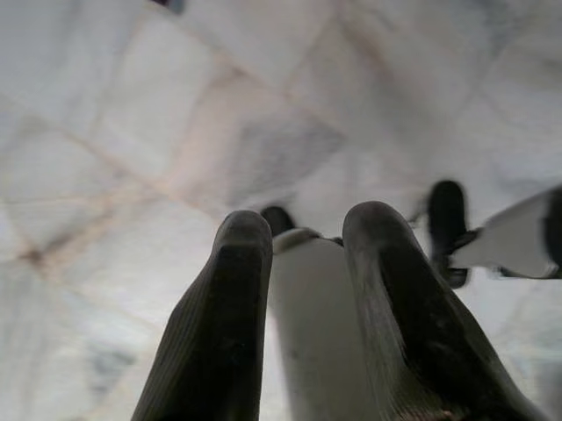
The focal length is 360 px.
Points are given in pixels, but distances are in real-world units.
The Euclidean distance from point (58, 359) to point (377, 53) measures 794 mm.
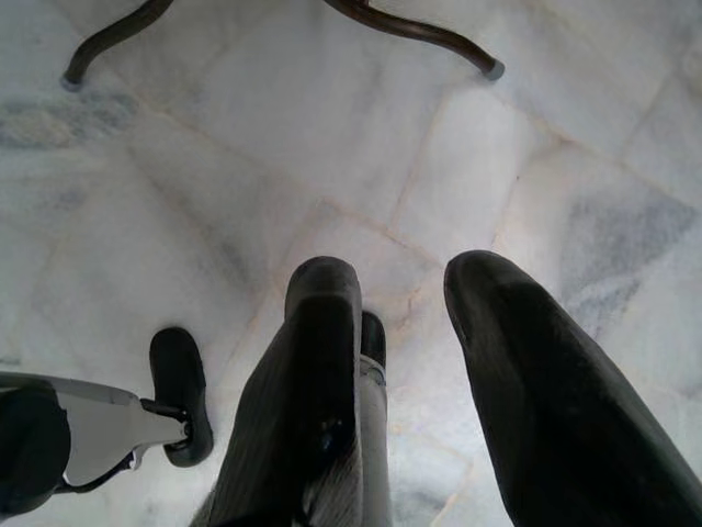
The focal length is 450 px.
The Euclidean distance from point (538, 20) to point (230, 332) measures 642 mm.
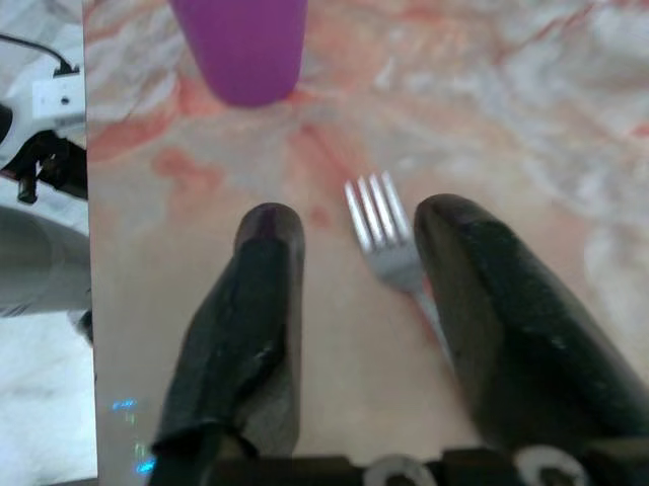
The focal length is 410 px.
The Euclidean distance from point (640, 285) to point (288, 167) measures 169 mm.
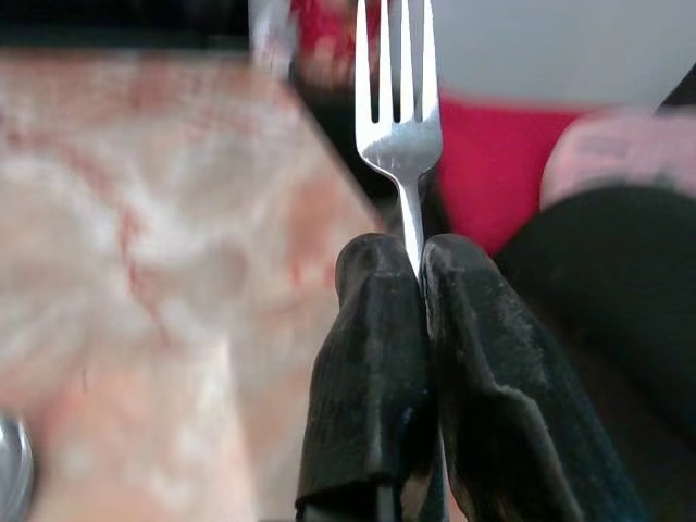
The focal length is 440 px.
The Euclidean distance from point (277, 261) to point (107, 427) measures 141 mm.
